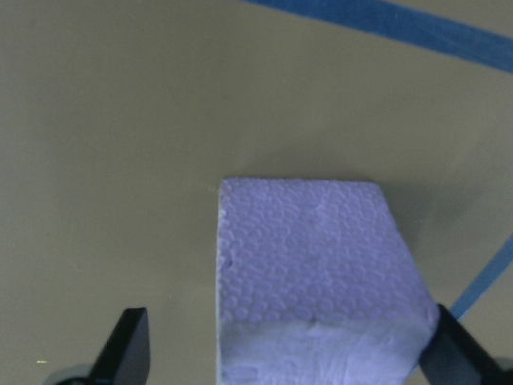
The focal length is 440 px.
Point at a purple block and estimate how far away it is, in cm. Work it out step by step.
Location: (324, 301)
Edge pixels: (217, 281), (423, 281)
Size in the image = 423 - 217 = 206 px
Actual size: about 5.8 cm
Distance = focal length * actual size / size in the image = 440 * 5.8 / 206 = 12.4 cm
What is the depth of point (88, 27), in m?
0.127
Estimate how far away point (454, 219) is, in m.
0.178
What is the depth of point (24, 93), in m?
0.138
